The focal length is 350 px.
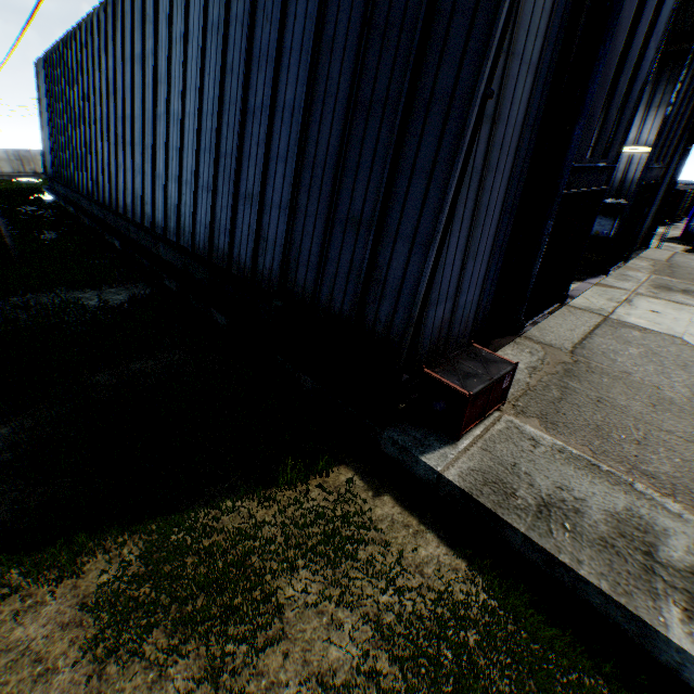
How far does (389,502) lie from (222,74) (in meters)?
12.5

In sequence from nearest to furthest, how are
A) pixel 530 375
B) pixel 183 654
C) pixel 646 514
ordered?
pixel 183 654 → pixel 646 514 → pixel 530 375

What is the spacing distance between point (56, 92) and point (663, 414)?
140 feet

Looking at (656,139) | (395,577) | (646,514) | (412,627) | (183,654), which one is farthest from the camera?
(656,139)

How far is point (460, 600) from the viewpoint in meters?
5.09

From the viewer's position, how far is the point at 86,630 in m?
4.73

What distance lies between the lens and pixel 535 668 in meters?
4.49

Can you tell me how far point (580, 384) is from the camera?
9.25 metres

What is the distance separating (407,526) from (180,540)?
3858 millimetres

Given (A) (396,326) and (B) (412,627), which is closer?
(B) (412,627)

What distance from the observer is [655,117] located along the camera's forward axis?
21.1 metres

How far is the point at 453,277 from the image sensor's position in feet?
25.1

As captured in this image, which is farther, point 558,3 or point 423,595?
point 558,3

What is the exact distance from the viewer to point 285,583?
5344 mm

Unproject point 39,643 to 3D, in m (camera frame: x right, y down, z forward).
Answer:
(-4.06, 3.92, 4.59)

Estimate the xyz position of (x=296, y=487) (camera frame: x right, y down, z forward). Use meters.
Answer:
(-0.99, 2.75, 6.79)

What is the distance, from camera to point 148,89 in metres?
14.5

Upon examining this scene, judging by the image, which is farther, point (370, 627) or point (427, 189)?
point (427, 189)

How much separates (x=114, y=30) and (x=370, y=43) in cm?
1774

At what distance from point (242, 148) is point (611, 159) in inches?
470

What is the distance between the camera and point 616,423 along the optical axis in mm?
7938

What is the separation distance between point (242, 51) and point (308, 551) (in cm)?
1233

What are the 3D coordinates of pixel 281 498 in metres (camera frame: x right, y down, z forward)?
(-1.25, 2.89, 6.64)
